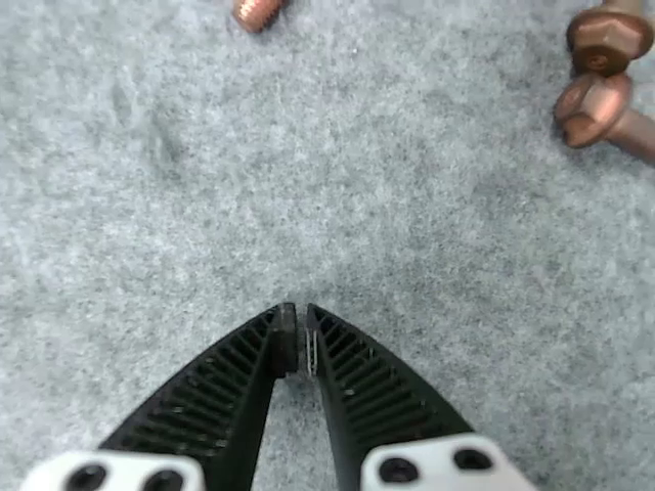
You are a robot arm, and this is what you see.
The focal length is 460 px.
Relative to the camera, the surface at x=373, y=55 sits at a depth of 16.0 centimeters.
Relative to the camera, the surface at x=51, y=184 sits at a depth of 16.0 centimeters.
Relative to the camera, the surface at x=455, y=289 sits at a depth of 15.9 centimeters.
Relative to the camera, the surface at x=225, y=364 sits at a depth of 10.3 centimeters.
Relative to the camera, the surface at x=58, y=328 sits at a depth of 16.0 centimeters.
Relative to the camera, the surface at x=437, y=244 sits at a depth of 15.9 centimeters.
